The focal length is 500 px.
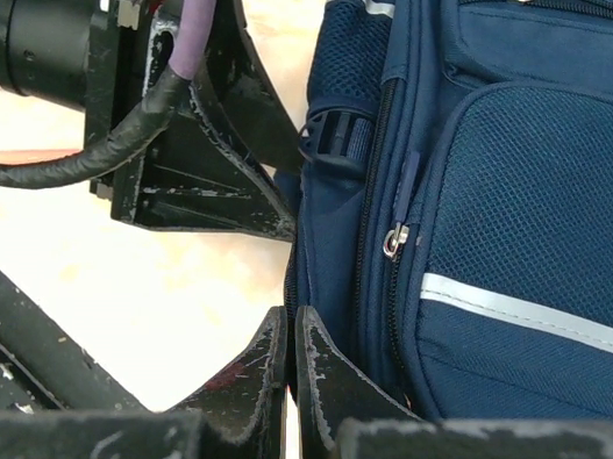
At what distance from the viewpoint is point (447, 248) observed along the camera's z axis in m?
0.17

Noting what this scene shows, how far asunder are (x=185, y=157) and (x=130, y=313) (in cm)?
14.2

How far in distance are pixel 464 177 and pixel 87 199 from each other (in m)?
0.26

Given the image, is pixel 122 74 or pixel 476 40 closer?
pixel 122 74

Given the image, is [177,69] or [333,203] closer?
[177,69]

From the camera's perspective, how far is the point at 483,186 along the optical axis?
0.17 m

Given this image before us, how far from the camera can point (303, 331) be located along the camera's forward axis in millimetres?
116

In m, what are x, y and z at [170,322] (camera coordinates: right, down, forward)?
(-0.083, 0.057, 0.305)

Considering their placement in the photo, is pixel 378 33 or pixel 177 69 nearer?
pixel 177 69

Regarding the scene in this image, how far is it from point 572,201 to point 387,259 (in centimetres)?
6.7

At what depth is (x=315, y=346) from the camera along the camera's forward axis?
106 mm

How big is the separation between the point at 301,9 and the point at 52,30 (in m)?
0.21

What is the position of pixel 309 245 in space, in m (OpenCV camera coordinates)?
(0.001, 0.006, 0.182)

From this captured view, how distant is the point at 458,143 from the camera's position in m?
0.18

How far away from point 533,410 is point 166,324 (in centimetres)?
21.6

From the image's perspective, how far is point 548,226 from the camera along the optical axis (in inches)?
6.67

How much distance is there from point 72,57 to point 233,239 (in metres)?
0.15

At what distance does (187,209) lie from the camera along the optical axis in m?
0.23

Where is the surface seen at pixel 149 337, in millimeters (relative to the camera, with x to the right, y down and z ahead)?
(-95, 66, 304)

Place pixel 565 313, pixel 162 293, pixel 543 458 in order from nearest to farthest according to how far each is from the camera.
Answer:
pixel 543 458 → pixel 565 313 → pixel 162 293

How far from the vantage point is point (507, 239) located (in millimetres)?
167

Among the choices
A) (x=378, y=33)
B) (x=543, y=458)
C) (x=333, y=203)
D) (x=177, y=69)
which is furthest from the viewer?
(x=378, y=33)

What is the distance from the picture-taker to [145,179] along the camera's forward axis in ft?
0.70
